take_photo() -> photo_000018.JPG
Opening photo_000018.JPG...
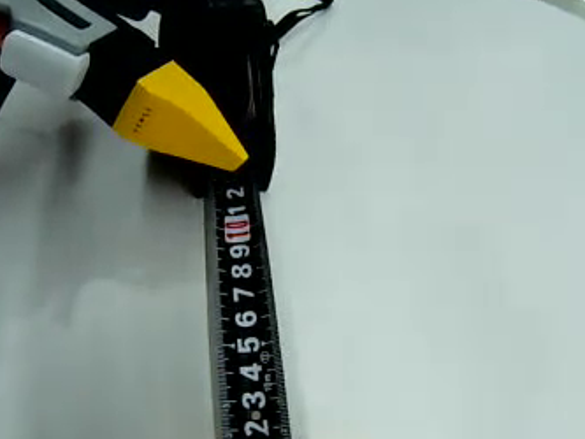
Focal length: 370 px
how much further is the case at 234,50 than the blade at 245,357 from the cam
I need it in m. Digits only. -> 0.032
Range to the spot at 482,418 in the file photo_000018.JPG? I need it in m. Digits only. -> 0.123
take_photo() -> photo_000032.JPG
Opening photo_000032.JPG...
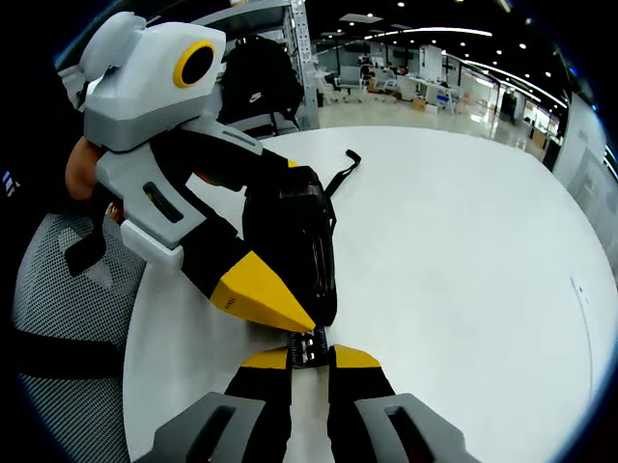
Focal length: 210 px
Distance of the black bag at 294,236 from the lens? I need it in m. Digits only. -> 0.106
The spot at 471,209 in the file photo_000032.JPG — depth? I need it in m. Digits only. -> 0.193
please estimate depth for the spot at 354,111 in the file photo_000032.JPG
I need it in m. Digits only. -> 2.748
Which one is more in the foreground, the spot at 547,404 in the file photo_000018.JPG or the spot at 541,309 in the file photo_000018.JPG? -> spot at 547,404 in the file photo_000018.JPG
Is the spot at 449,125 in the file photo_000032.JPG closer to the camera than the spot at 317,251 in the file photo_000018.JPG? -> no
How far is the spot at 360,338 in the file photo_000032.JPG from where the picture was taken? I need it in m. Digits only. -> 0.129
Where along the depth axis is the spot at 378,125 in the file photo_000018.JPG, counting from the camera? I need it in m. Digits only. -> 0.205
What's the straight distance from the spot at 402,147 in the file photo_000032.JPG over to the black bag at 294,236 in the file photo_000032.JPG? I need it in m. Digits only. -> 0.300
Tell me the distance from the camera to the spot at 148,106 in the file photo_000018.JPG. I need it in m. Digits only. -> 0.123
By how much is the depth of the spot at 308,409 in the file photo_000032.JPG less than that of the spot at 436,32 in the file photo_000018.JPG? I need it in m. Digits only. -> 0.172
